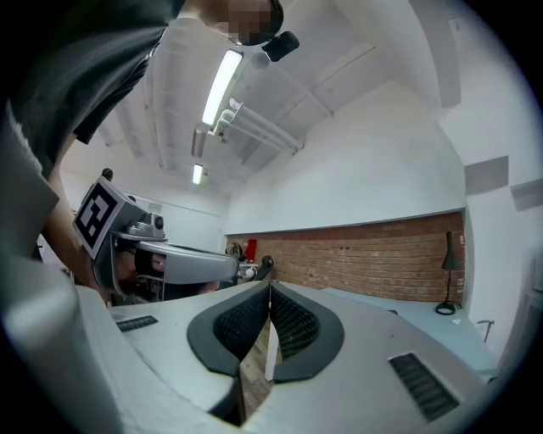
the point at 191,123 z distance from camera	67.8 inches
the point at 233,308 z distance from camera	2.6 inches
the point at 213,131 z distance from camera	67.4 inches
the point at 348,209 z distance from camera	43.8 inches
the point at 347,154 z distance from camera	45.5 inches
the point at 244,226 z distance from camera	117.9 inches
